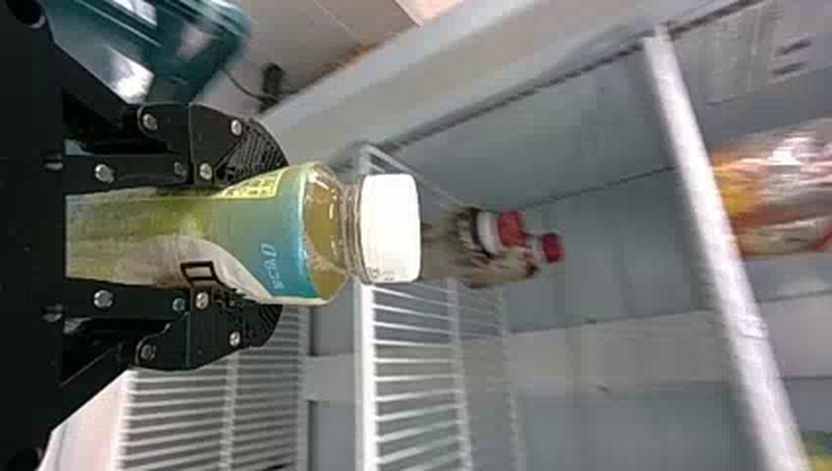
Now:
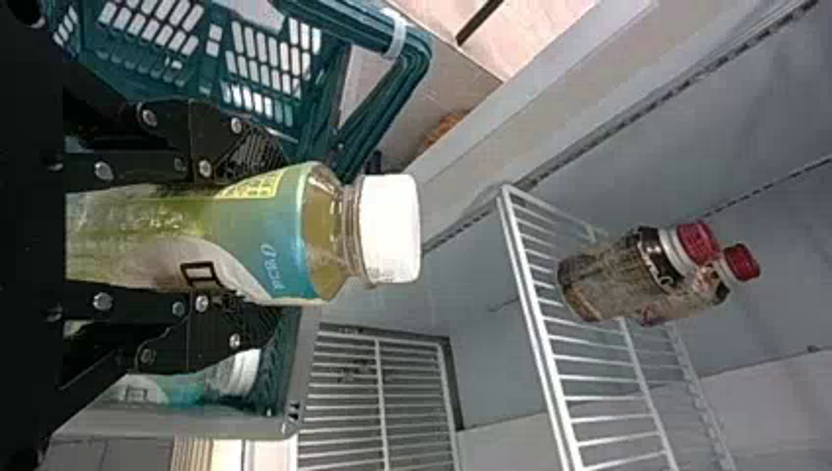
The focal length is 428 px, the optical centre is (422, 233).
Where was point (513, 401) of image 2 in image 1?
hidden
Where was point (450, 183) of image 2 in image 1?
[315, 132]
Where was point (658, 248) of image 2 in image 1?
[475, 228]
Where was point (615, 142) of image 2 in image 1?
[469, 127]
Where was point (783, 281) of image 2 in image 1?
[586, 266]
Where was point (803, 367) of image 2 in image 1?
[579, 334]
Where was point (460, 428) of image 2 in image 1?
[313, 354]
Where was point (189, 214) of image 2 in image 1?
moved
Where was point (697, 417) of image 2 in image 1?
[500, 364]
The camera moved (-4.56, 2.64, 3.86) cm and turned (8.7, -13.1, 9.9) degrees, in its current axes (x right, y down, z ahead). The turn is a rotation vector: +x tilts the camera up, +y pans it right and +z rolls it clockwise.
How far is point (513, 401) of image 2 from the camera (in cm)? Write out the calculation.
Same point in image 1: hidden, so can't triangulate
Depth by eye ≈ 75.7 cm
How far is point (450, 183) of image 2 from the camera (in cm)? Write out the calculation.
Same point in image 1: (315, 132)
Lens distortion: small
Without the rotation = (315, 132) rotated by (-8.7, 13.1, -9.9) degrees = (407, 211)
Parallax in x = 407 − 450 = -43 px
Pixels from centre = 407 − 422 = -15 px
Depth = (focal length × move right − pixels from centre × move ahead) / parallax = (428 × (-4.56) − (-15) × 3.86) / (-43) = (-1951.68 − (-57.9)) / (-43) = -1893.78 / (-43) = 44.0 cm
